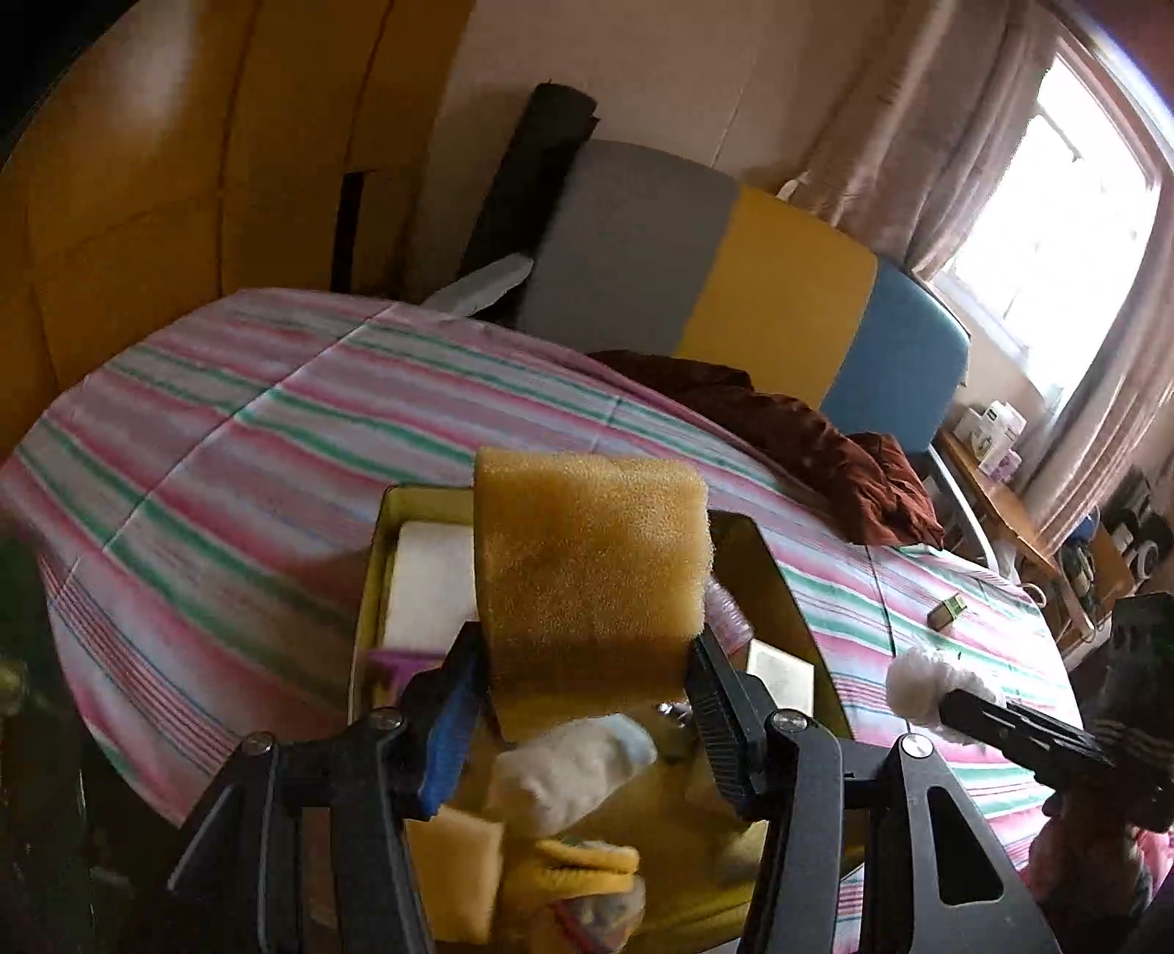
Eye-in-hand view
Query: In this picture, how far from the camera is the striped cloth near (197, 494)?
A) 26 centimetres
B) 53 centimetres
Result: A) 26 centimetres
Query: For my lab report, what is the width of the yellow sponge near (593, 555)?
A) 5 centimetres
B) 3 centimetres
Result: A) 5 centimetres
Query: How far into the scene is the yellow sponge near (593, 555), counting from the camera?
A) 9 centimetres
B) 6 centimetres
Result: A) 9 centimetres
